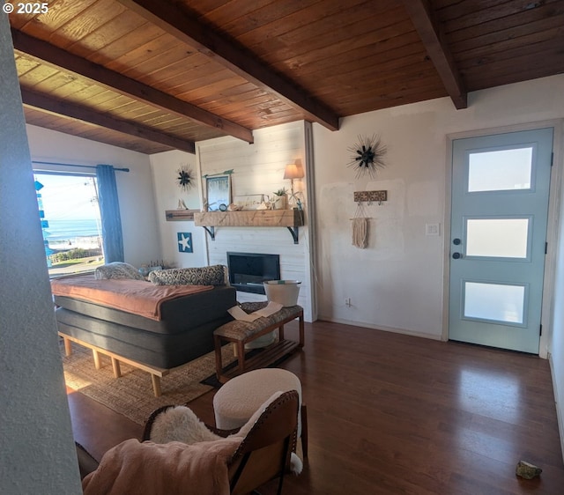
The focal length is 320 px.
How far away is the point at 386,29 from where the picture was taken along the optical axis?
2141mm

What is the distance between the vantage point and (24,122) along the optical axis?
1.58 feet

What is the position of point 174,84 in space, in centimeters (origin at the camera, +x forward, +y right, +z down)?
(307, -104, -157)

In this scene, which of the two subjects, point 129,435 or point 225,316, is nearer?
point 129,435

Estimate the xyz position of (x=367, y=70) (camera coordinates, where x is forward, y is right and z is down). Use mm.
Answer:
(2684, 724, -1495)

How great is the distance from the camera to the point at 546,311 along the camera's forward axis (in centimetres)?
287

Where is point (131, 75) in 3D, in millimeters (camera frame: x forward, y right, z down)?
(2902, -1369, -1569)

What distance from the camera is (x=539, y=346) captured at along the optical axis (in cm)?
294

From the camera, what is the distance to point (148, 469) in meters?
0.95

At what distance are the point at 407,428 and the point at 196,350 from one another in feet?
5.35

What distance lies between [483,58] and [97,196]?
5.19m

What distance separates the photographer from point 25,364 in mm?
480

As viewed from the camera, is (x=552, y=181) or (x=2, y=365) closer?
(x=2, y=365)

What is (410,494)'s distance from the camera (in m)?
1.61

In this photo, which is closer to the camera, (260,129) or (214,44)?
(214,44)

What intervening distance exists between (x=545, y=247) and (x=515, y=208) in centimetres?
41

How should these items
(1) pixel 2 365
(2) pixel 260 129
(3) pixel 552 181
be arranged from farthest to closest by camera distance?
(2) pixel 260 129, (3) pixel 552 181, (1) pixel 2 365

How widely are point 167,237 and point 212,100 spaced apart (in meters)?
3.05

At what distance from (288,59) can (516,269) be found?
274 centimetres

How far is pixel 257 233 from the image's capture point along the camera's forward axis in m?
4.45

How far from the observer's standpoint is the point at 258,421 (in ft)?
3.58

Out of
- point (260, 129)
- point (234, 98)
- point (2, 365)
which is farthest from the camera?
point (260, 129)

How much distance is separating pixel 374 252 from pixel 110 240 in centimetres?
406
